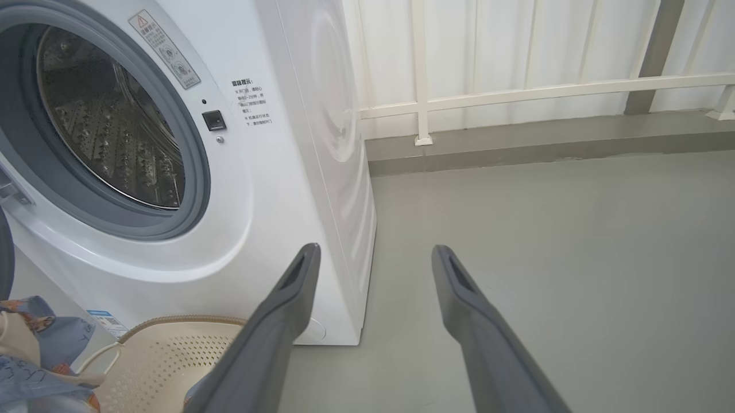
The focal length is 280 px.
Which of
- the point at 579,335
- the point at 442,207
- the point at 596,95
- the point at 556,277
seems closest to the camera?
the point at 579,335

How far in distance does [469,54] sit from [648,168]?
2.267 feet

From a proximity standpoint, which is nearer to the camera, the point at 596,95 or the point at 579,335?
the point at 579,335

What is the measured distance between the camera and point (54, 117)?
1.355 feet

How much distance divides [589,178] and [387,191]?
646 millimetres

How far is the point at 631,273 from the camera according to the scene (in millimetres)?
565

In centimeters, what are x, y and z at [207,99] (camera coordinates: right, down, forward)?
(-17.4, -11.7, 30.4)

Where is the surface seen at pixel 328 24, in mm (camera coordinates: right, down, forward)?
(-62, -288, 442)

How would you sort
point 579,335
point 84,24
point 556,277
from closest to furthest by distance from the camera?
point 84,24, point 579,335, point 556,277

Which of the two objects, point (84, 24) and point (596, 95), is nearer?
point (84, 24)

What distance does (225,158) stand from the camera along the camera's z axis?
13.46 inches

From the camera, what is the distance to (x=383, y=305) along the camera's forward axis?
0.61 m

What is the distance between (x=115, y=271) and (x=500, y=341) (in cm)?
61.4

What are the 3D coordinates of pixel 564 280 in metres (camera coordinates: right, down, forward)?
(0.413, 0.154, 0.586)

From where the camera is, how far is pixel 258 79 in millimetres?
272

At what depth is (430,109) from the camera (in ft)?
3.53

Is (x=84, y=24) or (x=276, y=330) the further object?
(x=84, y=24)

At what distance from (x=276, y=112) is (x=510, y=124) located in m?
1.14

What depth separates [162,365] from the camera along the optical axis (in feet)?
1.69

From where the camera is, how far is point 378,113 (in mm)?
1096

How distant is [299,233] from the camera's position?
1.227 feet

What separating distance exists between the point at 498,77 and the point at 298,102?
97.0cm

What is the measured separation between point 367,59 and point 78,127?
2.873 ft
